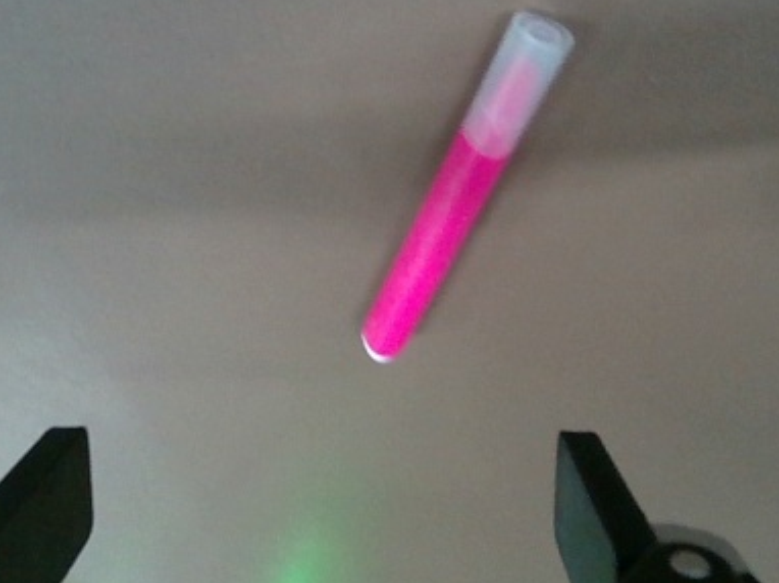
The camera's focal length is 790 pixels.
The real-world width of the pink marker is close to 1.6 cm.
